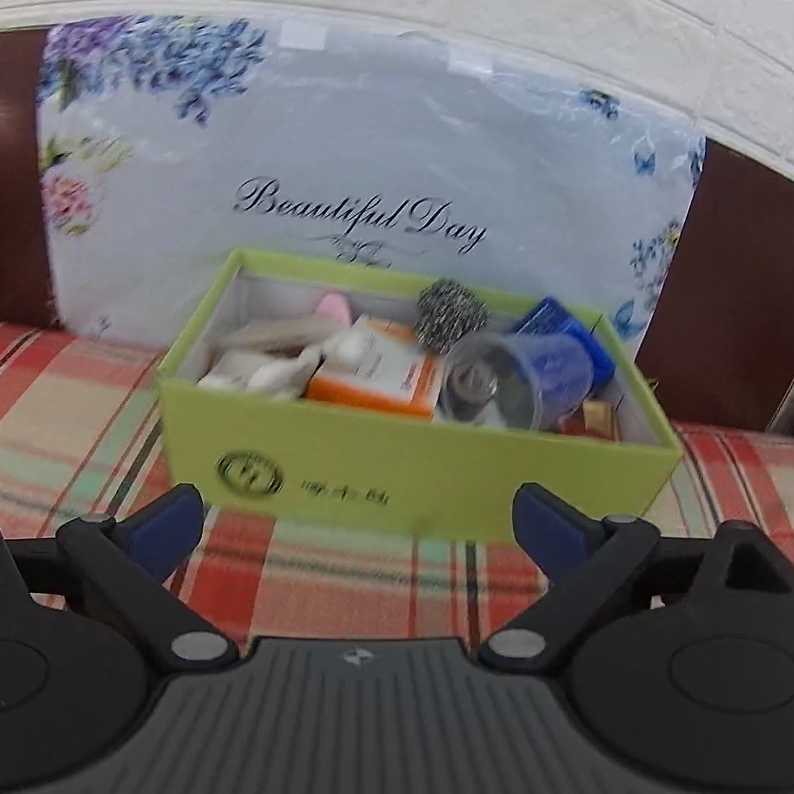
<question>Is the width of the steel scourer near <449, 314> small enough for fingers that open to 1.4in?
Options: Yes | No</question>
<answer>No</answer>
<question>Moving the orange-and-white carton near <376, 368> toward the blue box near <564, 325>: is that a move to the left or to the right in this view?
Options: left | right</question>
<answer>right</answer>
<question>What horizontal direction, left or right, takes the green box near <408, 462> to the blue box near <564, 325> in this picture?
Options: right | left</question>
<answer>right</answer>
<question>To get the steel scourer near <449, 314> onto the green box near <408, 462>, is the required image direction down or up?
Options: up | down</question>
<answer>down</answer>
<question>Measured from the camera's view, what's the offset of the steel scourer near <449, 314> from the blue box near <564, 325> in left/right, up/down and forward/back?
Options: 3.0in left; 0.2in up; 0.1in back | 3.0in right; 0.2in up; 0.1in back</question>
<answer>3.0in left; 0.2in up; 0.1in back</answer>
